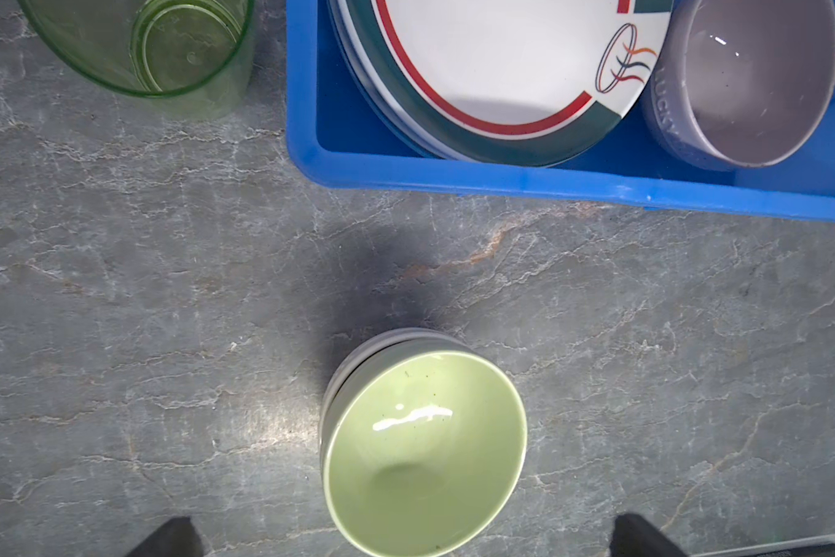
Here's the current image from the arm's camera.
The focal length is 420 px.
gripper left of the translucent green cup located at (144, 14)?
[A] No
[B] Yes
A
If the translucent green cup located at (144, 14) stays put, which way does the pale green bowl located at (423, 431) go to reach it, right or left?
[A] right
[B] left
B
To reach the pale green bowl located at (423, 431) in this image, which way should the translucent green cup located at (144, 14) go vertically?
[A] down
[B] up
A
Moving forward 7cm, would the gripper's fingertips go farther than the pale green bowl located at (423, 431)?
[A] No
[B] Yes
A
